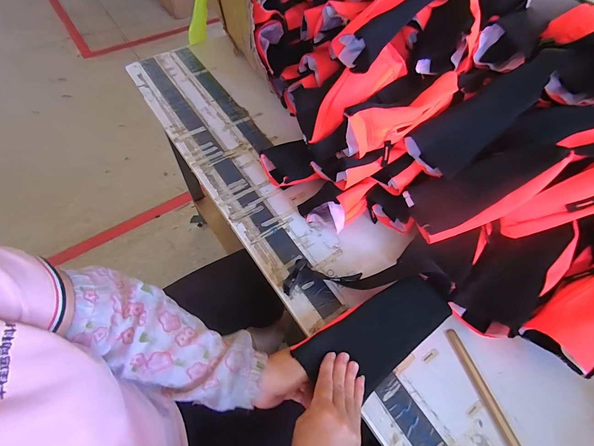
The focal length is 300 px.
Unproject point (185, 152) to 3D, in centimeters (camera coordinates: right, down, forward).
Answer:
(-23.3, -14.6, 61.4)

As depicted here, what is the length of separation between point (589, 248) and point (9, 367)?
70.0 centimetres

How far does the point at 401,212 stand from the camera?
1.683 feet

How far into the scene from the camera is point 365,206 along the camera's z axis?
532 mm

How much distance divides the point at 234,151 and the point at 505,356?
0.594m

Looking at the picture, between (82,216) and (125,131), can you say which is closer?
(82,216)

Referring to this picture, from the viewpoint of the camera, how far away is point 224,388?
1.153 feet

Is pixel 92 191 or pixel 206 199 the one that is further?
pixel 92 191

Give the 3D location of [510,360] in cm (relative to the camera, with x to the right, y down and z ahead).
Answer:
(32.2, 20.7, 44.4)

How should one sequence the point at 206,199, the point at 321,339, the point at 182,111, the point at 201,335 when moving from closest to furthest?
the point at 201,335 → the point at 321,339 → the point at 182,111 → the point at 206,199

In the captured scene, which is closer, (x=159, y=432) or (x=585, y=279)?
(x=159, y=432)

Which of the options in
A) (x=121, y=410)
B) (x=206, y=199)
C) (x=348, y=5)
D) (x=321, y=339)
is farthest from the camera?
(x=206, y=199)

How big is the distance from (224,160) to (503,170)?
494 mm

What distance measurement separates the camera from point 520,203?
438 millimetres

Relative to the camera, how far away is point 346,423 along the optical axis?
0.333m

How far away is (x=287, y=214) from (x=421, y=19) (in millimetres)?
429

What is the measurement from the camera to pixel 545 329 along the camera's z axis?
0.412 metres

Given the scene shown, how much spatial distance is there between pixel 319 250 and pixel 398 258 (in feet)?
0.443

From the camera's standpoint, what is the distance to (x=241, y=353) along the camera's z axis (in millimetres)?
368

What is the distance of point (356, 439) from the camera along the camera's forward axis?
340 millimetres

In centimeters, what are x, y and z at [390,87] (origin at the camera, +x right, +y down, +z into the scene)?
(16.2, -23.6, 51.3)

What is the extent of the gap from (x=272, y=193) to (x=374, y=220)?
0.200 meters

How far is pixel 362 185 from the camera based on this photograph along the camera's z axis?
0.519 metres
